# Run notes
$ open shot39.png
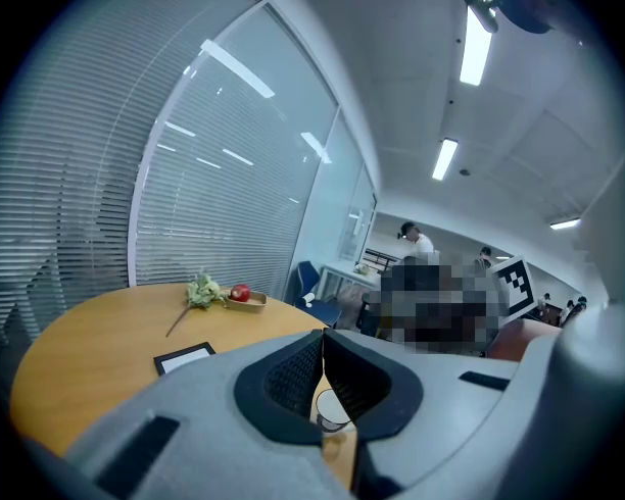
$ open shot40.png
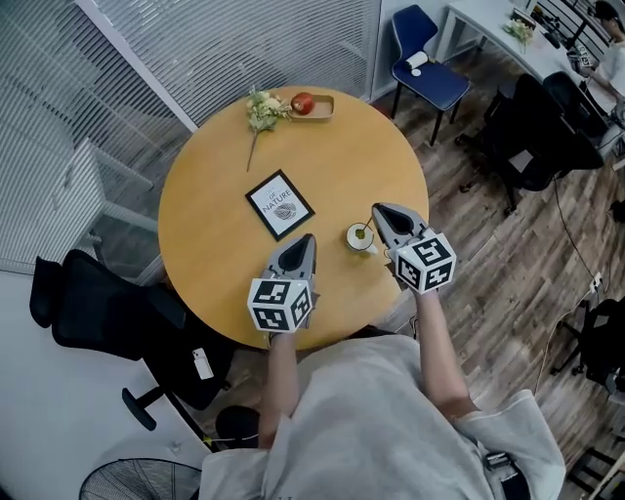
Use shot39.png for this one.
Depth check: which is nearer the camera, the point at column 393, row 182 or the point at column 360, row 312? the point at column 360, row 312
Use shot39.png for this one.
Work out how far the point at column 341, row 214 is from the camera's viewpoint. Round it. 2.0 m
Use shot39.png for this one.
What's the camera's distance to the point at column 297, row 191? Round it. 1.2 m
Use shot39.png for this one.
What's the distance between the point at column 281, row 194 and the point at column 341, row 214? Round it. 1.2 m
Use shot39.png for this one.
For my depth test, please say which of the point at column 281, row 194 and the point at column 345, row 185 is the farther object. the point at column 345, row 185
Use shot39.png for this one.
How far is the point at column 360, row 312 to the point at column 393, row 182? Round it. 3.7 m
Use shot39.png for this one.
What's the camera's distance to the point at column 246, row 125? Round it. 0.6 m
